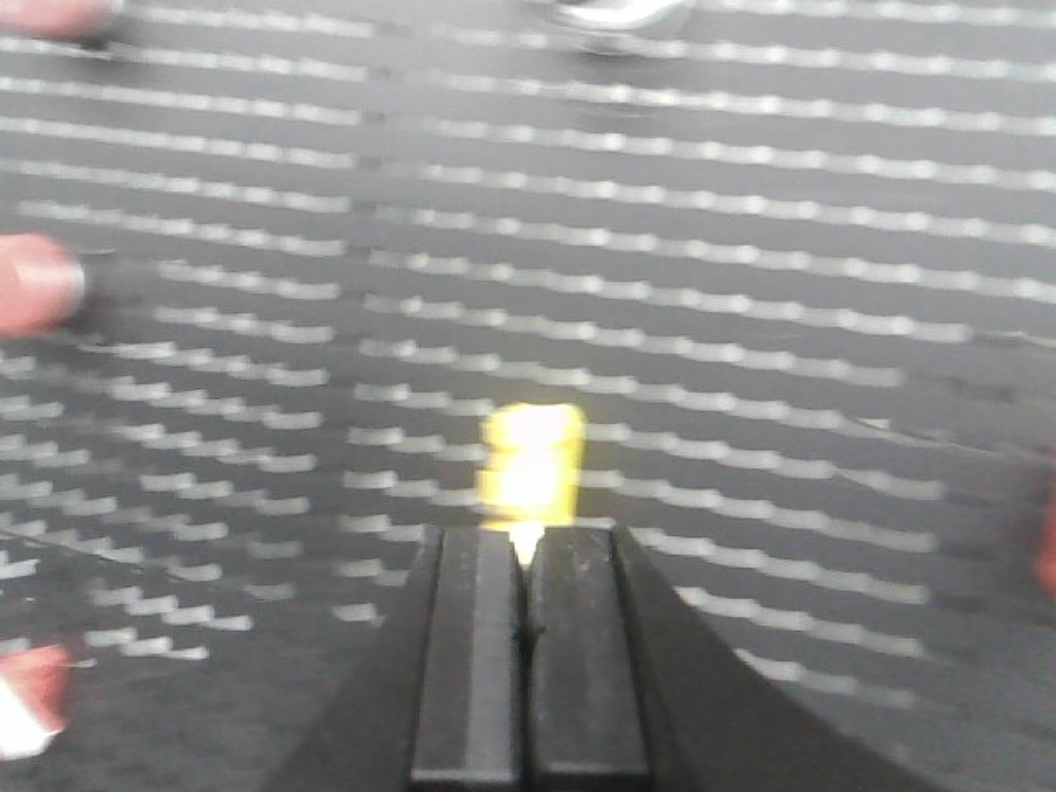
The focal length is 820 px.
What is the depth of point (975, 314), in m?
0.254
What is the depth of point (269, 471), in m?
0.315
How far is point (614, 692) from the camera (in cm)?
8.1
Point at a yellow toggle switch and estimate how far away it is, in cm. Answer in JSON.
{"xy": [533, 461], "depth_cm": 26.5}
